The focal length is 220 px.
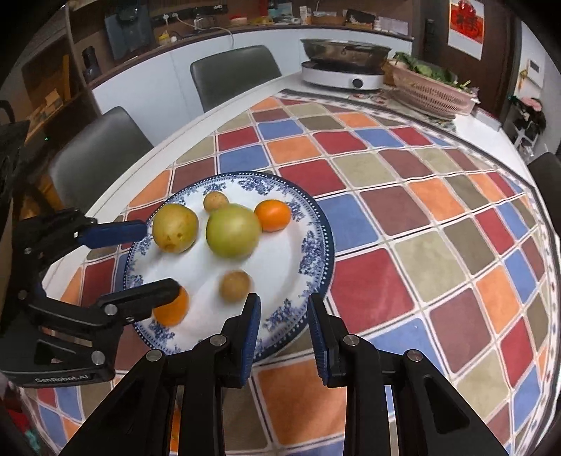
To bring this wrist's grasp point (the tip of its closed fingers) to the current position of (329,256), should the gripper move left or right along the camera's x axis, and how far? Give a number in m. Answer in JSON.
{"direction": "right", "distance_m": 0.037}

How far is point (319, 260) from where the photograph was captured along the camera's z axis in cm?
17.7

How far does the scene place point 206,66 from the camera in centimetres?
51.7

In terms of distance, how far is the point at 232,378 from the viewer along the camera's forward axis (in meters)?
0.063

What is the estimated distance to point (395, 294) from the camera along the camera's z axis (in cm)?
16.6

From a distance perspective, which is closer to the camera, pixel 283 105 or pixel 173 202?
pixel 173 202

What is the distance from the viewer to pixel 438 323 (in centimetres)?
14.5

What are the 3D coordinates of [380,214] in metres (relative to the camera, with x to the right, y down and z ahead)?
(0.104, -0.029, 0.215)

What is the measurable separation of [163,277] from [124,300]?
0.345 ft

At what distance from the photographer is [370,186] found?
0.790 ft

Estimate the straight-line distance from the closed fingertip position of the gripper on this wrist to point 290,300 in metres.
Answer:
0.036

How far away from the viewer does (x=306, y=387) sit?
133 mm

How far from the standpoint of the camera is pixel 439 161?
269 millimetres

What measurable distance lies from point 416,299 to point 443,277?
4.2 centimetres

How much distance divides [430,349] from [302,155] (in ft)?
0.906

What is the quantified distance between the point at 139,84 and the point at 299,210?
3.007 ft

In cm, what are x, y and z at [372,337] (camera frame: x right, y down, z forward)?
(6.9, 7.5, 14.9)

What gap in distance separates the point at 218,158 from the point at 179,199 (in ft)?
0.337

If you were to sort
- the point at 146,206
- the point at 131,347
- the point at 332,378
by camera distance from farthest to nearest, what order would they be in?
the point at 146,206 → the point at 131,347 → the point at 332,378

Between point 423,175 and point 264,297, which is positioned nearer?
point 264,297

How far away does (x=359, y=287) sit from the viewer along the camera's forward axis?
174mm

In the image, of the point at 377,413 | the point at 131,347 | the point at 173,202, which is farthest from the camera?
the point at 173,202

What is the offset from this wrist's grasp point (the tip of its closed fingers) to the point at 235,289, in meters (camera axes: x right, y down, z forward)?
(-0.039, 0.001, 0.035)

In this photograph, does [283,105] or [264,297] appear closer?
[264,297]

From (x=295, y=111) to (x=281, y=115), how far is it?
34 mm

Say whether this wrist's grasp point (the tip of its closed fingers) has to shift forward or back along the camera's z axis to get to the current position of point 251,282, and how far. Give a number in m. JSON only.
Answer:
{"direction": "forward", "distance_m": 0.052}

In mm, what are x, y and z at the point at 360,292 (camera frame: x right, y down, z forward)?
(65, 42, 171)
